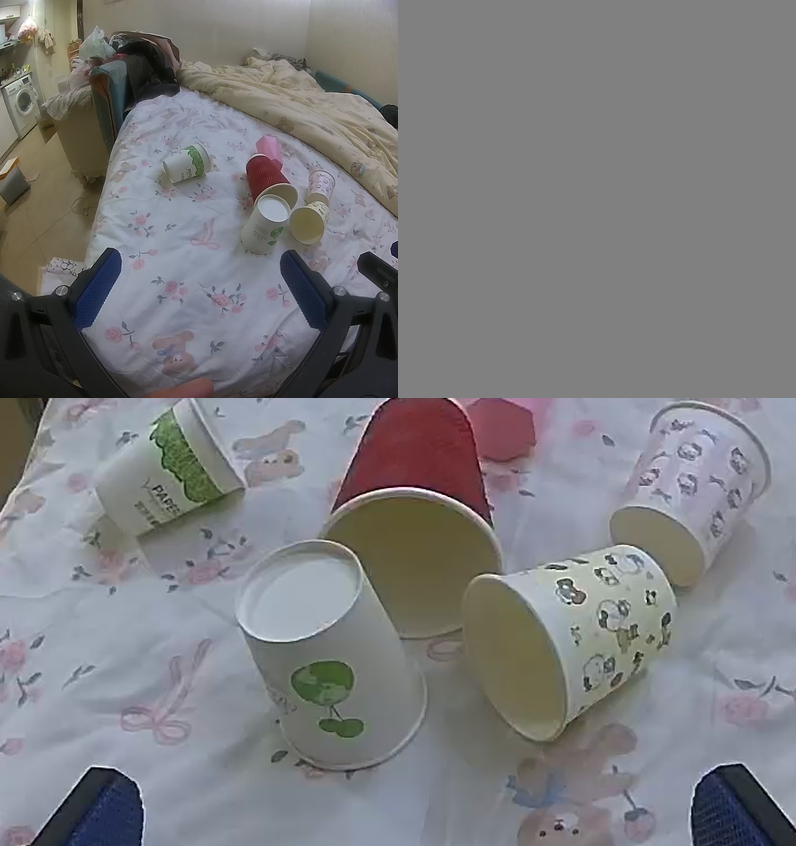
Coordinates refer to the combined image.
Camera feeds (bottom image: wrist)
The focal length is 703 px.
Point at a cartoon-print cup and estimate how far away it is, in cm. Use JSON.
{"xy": [571, 635], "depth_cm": 25.3}
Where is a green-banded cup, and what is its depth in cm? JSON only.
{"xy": [167, 482], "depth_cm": 40.3}
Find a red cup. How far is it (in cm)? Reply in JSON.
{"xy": [417, 504], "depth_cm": 29.7}
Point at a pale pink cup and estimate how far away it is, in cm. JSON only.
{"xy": [696, 487], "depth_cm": 30.8}
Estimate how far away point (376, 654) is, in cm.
27.3
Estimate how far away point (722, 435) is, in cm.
31.8
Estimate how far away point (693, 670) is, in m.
0.297
